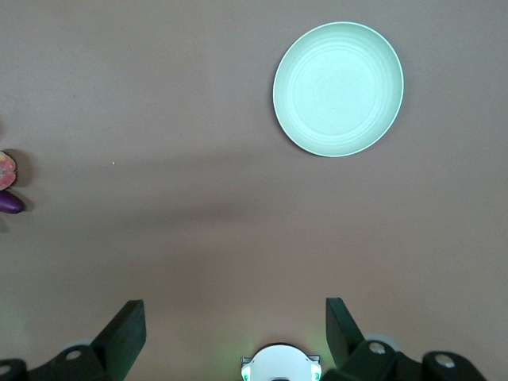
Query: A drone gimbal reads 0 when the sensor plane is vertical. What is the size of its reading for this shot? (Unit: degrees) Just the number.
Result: 74
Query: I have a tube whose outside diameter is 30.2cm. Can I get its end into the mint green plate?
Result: No
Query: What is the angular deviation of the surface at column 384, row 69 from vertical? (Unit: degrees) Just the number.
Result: 76
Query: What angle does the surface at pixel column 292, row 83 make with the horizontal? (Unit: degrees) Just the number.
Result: 13
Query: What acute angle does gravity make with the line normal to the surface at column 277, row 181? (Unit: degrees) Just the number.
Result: 0
